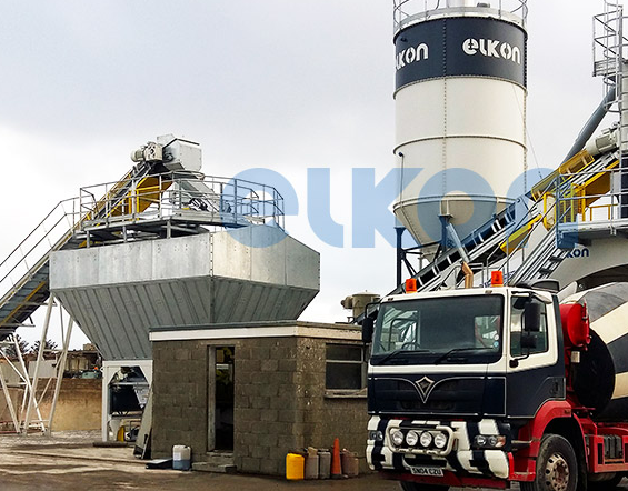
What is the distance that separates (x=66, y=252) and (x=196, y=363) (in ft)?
36.3

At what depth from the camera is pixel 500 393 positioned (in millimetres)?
14332

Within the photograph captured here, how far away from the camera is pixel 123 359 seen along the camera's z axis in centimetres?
3198

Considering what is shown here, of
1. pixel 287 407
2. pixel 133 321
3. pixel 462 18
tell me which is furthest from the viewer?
pixel 133 321

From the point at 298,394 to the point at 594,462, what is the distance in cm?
695

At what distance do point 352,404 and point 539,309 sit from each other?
25.7 feet

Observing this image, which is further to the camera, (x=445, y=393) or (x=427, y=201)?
(x=427, y=201)

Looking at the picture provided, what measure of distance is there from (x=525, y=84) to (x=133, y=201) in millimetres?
12833

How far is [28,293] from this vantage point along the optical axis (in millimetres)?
35572

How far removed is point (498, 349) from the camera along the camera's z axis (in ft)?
47.5

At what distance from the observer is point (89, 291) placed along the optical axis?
32.1 metres

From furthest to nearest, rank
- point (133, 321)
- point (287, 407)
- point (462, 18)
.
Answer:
1. point (133, 321)
2. point (462, 18)
3. point (287, 407)

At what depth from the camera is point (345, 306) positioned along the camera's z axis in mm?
26942

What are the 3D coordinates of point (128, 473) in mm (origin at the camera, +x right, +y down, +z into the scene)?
(-3749, 4635, 21901)

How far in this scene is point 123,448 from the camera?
98.5ft

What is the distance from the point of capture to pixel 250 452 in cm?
2169

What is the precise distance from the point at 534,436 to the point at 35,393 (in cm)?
2539

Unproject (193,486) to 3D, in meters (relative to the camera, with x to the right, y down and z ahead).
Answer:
(-2.16, 4.35, 19.42)

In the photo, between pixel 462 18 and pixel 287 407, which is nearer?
pixel 287 407

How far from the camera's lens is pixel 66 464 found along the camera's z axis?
948 inches

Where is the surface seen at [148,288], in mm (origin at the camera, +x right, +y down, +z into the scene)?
(-4695, 1209, 30461)

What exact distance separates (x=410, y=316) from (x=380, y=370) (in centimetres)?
93

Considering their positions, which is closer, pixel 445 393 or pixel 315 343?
pixel 445 393
